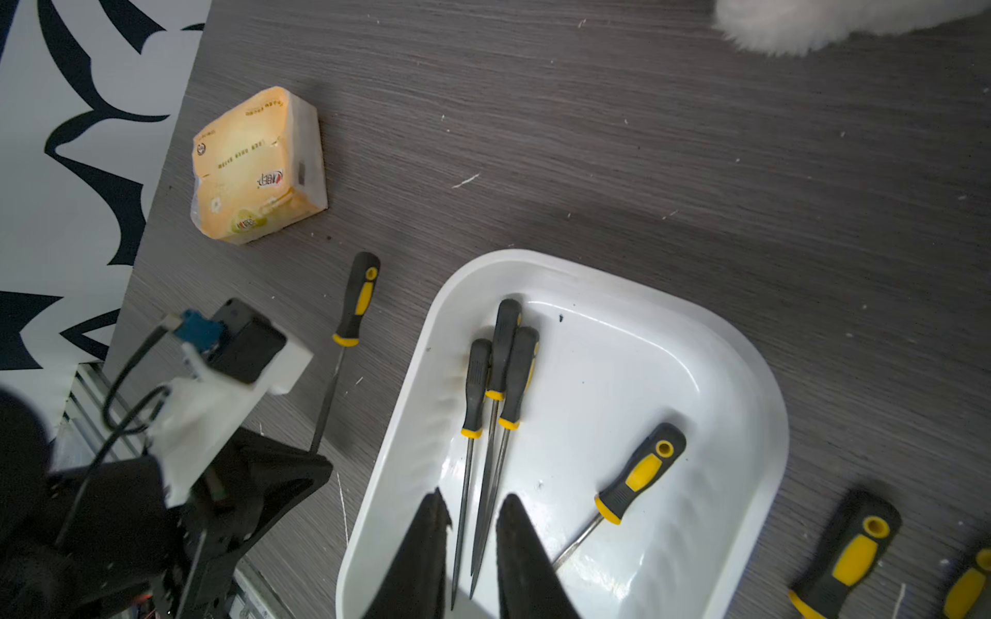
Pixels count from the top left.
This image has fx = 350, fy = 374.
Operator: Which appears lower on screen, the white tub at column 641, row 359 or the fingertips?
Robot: the fingertips
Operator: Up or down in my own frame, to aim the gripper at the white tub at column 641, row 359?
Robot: down
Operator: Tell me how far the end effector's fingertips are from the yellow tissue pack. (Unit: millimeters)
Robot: 340
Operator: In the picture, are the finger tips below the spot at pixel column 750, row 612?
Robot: no
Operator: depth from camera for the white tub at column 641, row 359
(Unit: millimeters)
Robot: 204
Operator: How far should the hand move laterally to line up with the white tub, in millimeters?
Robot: right by 95
